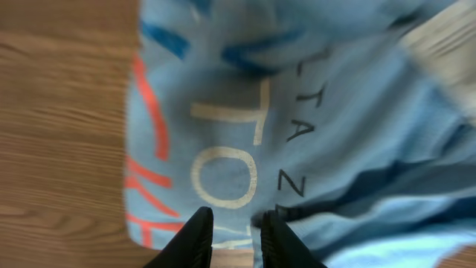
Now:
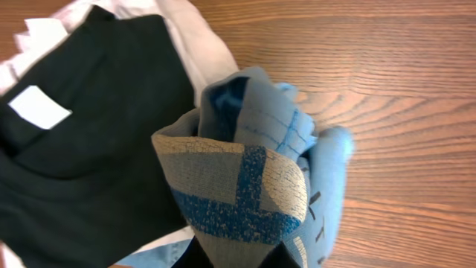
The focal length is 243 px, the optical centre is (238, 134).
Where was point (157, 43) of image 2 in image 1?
out of view
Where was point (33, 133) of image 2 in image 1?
out of view
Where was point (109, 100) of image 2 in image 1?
out of view
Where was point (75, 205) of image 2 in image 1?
out of view
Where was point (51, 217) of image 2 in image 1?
out of view
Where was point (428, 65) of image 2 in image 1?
out of view
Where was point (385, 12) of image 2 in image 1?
out of view
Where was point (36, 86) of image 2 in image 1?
out of view
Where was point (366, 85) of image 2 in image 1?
out of view
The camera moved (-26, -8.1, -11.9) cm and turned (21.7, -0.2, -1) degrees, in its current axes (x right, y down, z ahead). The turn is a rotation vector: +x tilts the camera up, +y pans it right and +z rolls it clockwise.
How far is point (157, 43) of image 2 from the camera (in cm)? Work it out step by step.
Match in image 1: out of view, so can't triangulate
Depth ≈ 20.1 cm
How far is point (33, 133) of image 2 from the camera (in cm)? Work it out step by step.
Match in image 1: out of view, so can't triangulate
Depth ≈ 21.8 cm
